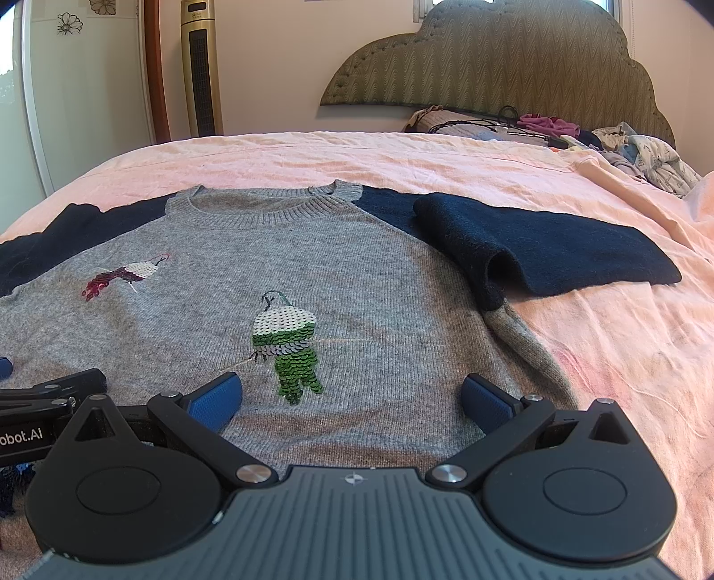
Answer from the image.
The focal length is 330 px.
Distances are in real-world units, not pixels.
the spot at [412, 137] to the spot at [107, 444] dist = 63.2 cm.
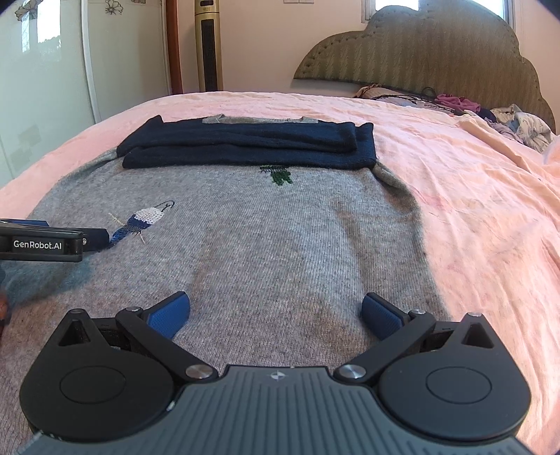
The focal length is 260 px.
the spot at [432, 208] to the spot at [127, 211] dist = 28.6 cm.
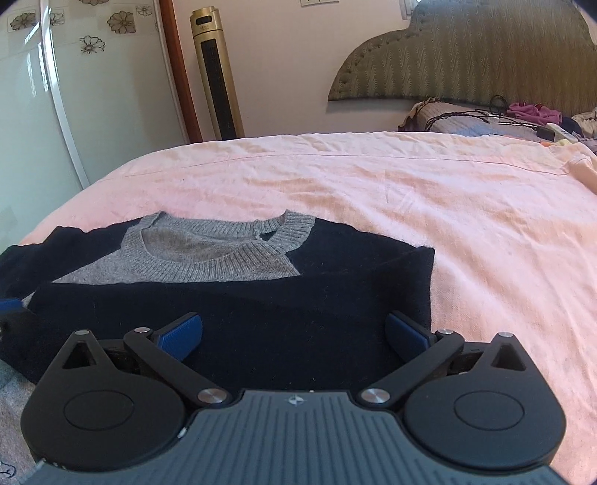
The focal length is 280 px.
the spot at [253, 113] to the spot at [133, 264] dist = 121.5 cm.
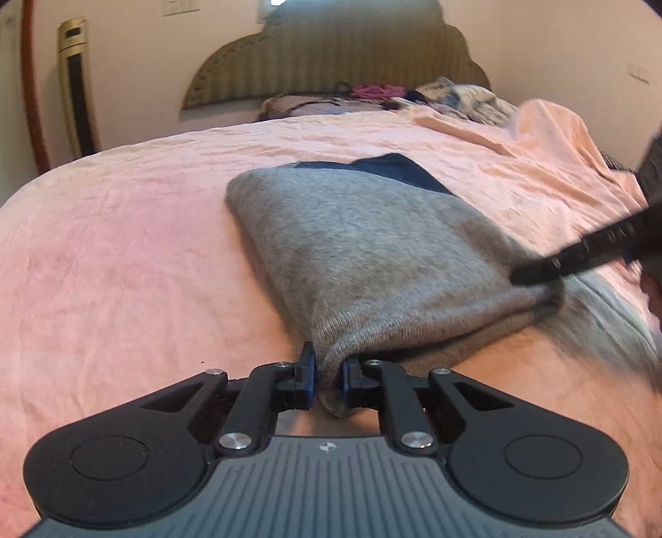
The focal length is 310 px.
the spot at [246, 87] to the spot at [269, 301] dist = 137.5 cm.
